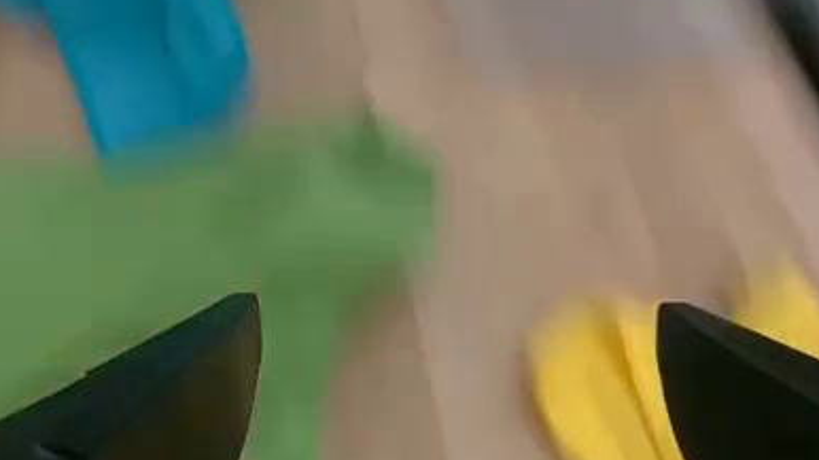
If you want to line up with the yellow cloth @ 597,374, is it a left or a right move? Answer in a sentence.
The answer is right.
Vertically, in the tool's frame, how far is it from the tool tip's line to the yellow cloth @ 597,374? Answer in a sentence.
Shift 12.9 cm down to line up.
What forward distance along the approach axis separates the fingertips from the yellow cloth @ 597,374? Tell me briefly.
17.3 cm more.
